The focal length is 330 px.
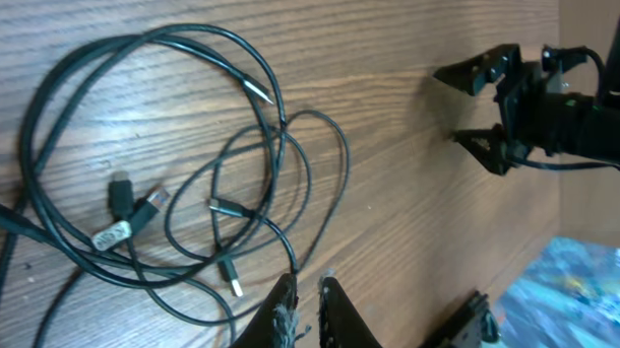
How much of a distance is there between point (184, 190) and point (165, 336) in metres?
0.11

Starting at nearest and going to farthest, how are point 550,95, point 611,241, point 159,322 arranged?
point 159,322 → point 550,95 → point 611,241

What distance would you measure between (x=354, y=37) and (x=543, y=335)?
3.393ft

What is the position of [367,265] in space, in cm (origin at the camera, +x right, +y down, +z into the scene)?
(6.4, 10.2, 36.8)

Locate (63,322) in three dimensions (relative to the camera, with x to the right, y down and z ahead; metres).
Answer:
(-0.151, 0.091, 0.202)

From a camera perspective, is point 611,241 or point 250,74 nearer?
point 250,74

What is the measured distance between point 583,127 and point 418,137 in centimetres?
16.1

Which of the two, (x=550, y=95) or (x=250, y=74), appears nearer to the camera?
(x=250, y=74)

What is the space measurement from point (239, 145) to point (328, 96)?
0.10 meters

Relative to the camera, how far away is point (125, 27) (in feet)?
0.69

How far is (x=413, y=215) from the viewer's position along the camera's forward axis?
41.2 cm

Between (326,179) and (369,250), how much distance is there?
4.13 inches

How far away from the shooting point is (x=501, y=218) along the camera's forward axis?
22.50 inches

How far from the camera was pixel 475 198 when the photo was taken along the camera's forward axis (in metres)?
0.51

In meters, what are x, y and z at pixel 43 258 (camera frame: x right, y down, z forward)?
(-0.157, 0.050, 0.193)

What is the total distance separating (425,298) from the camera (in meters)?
0.45

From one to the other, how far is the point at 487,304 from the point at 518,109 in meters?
0.34

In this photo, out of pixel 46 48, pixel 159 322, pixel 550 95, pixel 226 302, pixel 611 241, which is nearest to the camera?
pixel 46 48

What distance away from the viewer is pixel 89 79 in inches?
7.78

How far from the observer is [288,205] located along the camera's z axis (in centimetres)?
29.6

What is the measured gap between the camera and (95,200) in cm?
20.7

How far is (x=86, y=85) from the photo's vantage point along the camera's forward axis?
197 mm

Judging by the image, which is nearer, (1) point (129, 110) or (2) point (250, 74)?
(1) point (129, 110)
